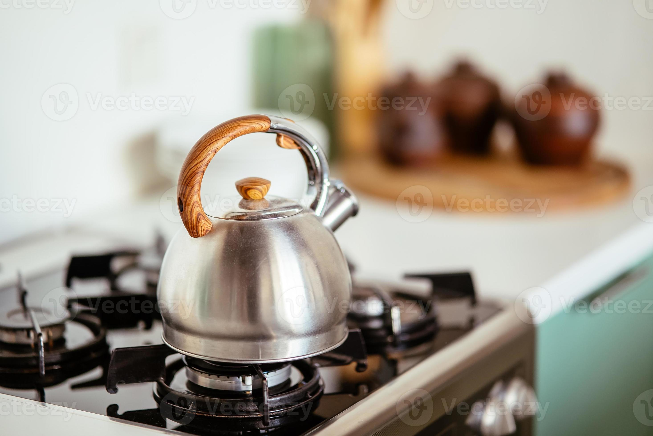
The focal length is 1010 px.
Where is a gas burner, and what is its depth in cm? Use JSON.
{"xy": [239, 401], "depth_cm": 92.2}
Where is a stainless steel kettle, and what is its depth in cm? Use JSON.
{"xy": [256, 260], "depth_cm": 89.4}
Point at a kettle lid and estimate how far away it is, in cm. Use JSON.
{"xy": [256, 203], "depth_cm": 94.1}
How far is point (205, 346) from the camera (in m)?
0.901
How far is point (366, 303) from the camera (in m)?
1.121
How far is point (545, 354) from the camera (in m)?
1.245
